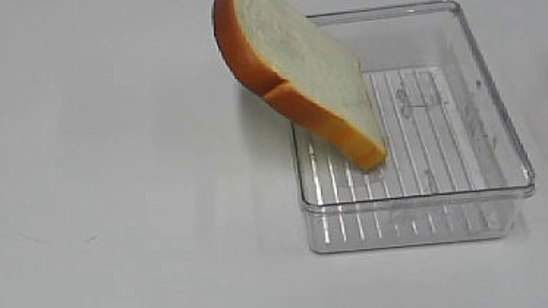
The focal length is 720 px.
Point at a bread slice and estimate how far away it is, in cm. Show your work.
Location: (279, 53)
Endpoints: (214, 6), (382, 131)
Size in the image = √((382 − 214)² + (131 − 6)²) = 209 px
True size ≈ 13.9 cm
Distance from the camera = focal length × true size ÷ size in the image = 720 × 13.9 ÷ 209 = 47.9 cm
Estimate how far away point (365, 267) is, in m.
0.438
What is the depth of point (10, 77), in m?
0.591
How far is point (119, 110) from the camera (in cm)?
55.2
